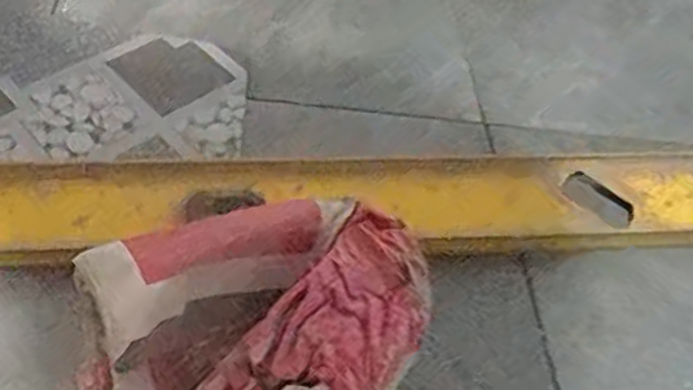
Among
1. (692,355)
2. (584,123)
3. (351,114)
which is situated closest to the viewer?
(692,355)

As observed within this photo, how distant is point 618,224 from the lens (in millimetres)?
456

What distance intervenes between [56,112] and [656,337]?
35.1cm

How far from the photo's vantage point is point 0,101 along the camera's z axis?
1.347 ft

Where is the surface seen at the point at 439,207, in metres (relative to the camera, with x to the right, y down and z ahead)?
(0.049, 0.006, 0.425)

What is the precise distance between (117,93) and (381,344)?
0.239 metres

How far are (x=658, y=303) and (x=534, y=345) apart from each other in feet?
0.278

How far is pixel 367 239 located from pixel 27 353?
0.166 m

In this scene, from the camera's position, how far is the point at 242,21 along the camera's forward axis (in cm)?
50.9

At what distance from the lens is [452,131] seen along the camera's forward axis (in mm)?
481

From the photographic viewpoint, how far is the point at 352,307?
29.2cm

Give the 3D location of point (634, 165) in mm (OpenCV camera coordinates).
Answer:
(165, -20, 469)

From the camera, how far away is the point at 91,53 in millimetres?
456

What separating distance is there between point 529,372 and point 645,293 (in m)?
0.096

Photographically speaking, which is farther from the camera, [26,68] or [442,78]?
[442,78]

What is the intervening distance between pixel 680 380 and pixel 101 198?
0.304 m

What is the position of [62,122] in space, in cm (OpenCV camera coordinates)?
(-16.8, -4.2, 41.3)

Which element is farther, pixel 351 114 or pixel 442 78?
pixel 442 78

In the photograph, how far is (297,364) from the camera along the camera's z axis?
278mm

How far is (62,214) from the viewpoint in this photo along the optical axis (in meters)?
0.363

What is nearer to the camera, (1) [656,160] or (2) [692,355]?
(2) [692,355]

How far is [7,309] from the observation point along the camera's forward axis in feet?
1.113

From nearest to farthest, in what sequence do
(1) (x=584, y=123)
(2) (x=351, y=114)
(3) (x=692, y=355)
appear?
(3) (x=692, y=355) < (2) (x=351, y=114) < (1) (x=584, y=123)
